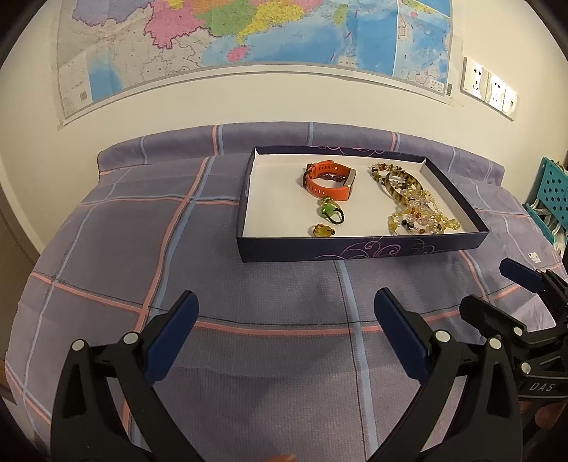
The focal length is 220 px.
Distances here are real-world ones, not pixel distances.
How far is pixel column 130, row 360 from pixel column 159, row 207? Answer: Somewhere around 9.1 inches.
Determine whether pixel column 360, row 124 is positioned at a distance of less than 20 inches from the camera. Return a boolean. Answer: True
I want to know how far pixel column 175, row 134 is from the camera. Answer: The camera is 13.9 inches from pixel column 175, row 134.
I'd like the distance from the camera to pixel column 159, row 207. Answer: Maybe 9.5 inches.
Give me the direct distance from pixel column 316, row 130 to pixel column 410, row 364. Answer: That's roughly 14.6 inches.
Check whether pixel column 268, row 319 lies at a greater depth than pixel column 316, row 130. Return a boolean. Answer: False
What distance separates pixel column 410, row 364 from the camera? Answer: Roughly 2.5 inches from the viewpoint.
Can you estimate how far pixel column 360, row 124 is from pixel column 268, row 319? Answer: roughly 14.7 inches
